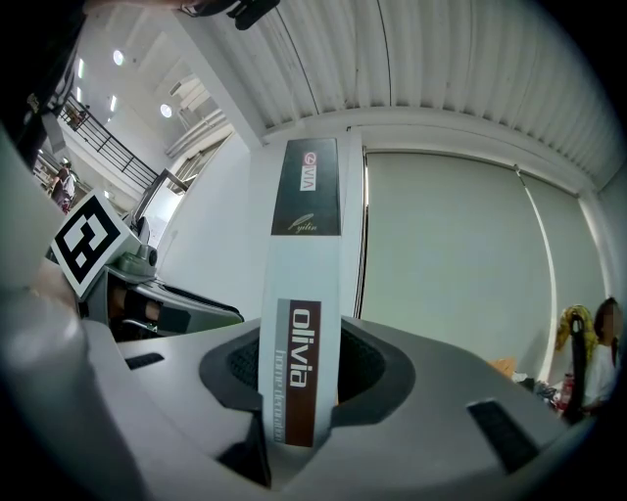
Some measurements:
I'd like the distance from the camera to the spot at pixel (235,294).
~83.0 centimeters
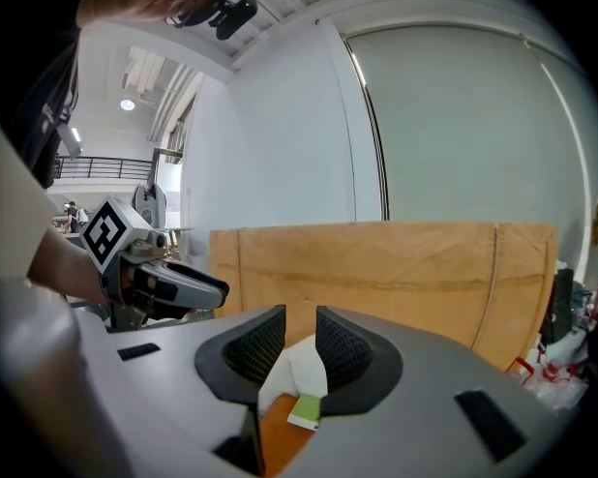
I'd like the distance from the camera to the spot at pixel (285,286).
~71.4 centimeters
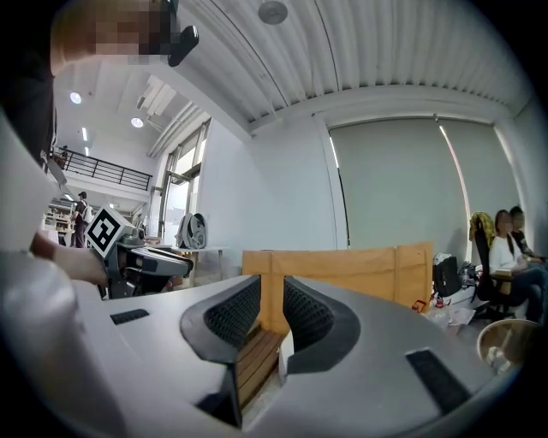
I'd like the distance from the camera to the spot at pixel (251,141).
~184.6 centimeters
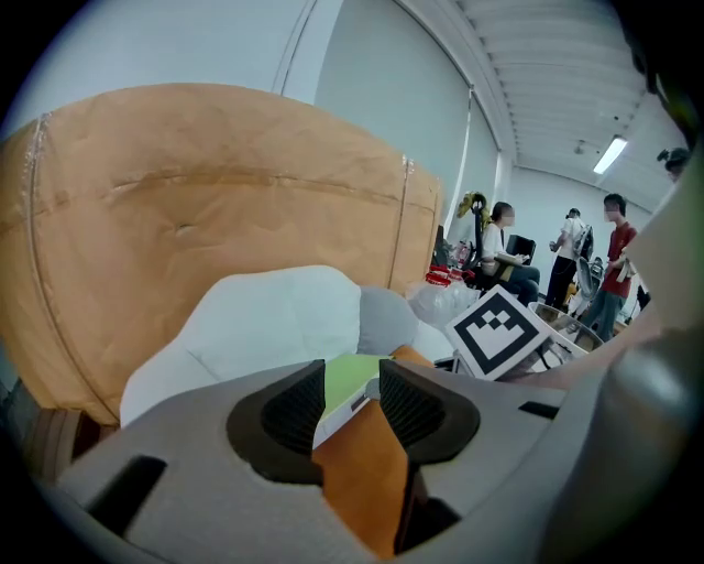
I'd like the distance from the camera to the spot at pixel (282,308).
~35.2 centimeters
